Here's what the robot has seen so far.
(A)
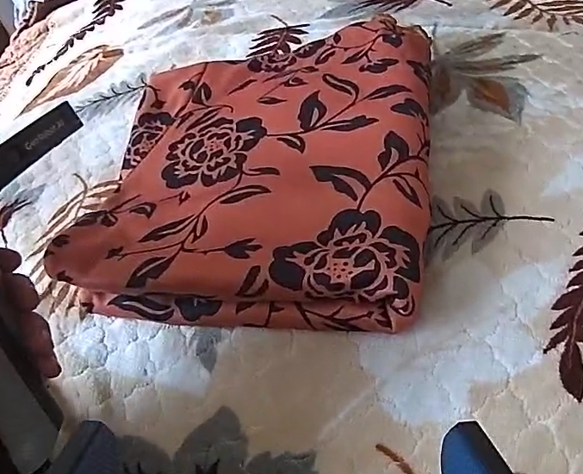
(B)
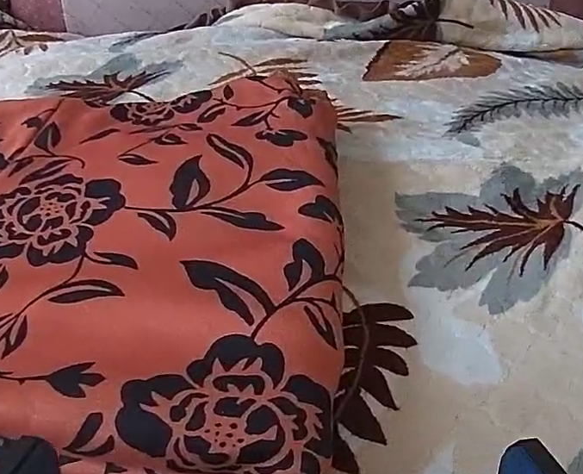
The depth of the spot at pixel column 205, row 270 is 231 millimeters.
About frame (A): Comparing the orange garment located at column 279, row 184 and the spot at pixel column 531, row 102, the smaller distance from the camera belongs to the orange garment located at column 279, row 184.
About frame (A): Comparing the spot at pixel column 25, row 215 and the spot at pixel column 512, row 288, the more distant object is the spot at pixel column 25, row 215.
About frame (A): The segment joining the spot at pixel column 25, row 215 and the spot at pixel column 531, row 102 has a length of 477 millimeters.
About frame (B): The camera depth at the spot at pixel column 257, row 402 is 184 millimeters.
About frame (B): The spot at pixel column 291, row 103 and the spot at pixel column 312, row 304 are 164 millimeters apart.
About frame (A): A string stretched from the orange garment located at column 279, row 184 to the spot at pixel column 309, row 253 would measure 62 millimeters.
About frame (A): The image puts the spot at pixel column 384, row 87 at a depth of 369 millimeters.
